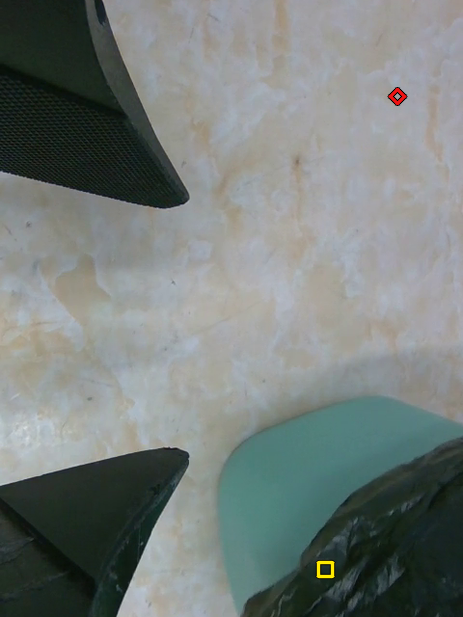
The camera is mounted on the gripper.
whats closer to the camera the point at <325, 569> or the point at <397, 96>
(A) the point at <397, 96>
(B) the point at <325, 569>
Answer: B
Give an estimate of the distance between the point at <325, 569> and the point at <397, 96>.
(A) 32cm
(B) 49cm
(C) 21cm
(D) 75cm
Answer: A
